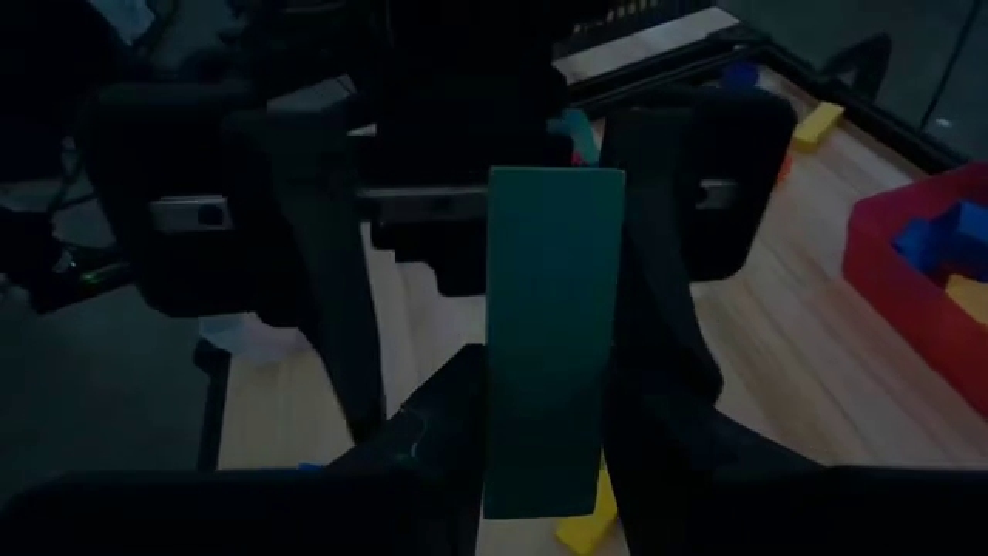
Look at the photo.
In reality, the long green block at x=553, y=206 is 2.3 cm wide.
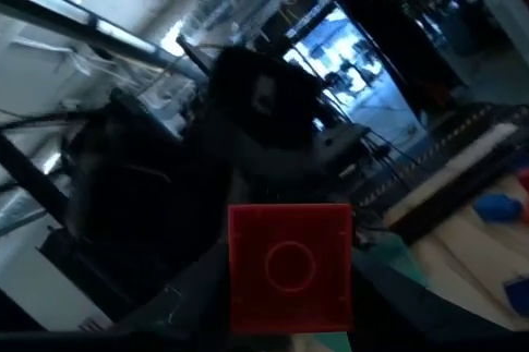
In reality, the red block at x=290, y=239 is 3.0 cm wide.
